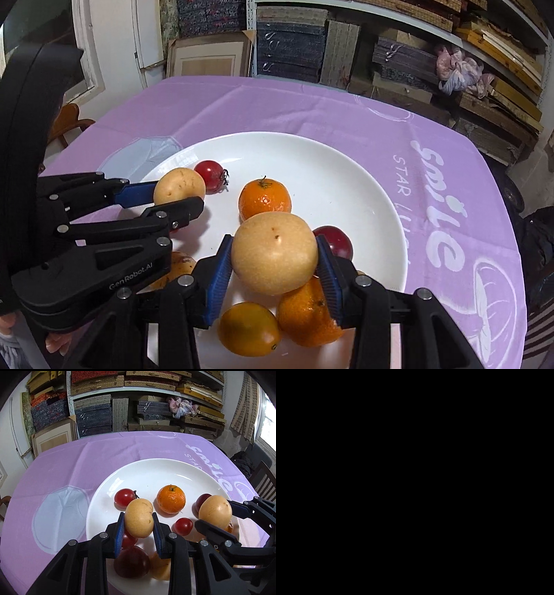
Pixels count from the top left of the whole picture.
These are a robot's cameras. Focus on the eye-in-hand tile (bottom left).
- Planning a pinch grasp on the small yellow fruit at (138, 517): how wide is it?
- 2.9cm.
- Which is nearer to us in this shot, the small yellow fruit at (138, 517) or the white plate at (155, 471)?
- The small yellow fruit.
